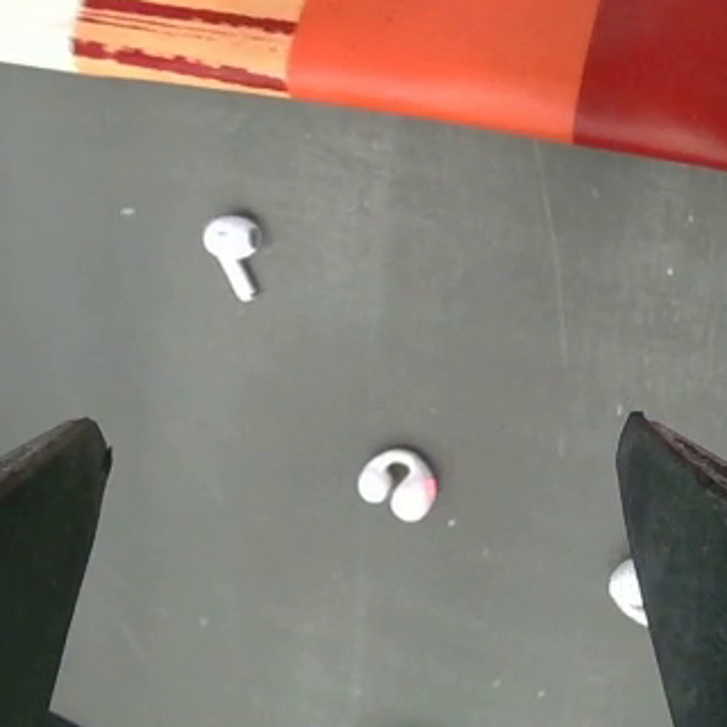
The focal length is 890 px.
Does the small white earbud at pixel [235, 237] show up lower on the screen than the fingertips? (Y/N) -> N
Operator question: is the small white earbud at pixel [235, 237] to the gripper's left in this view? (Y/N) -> Y
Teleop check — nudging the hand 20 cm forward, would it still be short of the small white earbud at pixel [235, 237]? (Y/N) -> N
